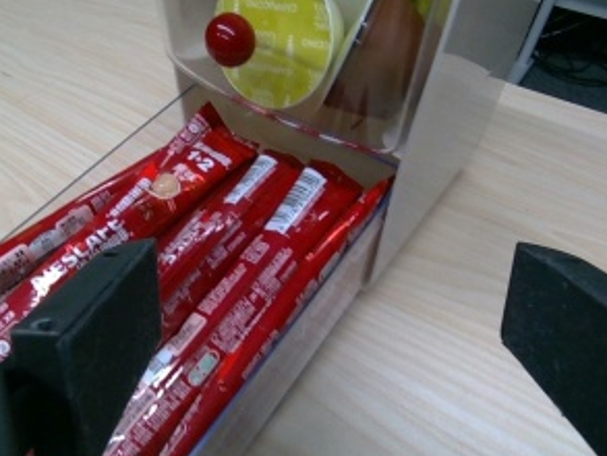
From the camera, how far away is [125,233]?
179mm

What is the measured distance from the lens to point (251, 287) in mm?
168

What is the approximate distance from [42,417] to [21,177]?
28.8 cm

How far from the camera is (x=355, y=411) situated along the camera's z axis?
0.683 ft

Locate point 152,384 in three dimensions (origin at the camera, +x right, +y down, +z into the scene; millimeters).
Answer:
(-51, 53, 151)

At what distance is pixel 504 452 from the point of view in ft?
0.657

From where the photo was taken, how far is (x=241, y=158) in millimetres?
213

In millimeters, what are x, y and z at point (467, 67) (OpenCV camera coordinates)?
(63, -62, 176)

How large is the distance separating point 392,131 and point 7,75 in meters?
0.375

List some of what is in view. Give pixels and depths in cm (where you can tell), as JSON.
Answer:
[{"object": "clear tray", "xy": [284, 380]}, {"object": "yellow capsule", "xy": [282, 30], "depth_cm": 16.6}]

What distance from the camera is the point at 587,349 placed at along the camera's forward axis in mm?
75

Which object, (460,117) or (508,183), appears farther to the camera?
(508,183)

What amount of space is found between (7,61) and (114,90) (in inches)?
4.58

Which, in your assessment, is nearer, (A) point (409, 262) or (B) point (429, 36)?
(B) point (429, 36)

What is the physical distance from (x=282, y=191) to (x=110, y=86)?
26.1 centimetres

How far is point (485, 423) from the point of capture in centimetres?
20.8

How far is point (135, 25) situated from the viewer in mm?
448

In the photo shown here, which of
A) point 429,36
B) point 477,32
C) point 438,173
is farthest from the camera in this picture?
point 438,173
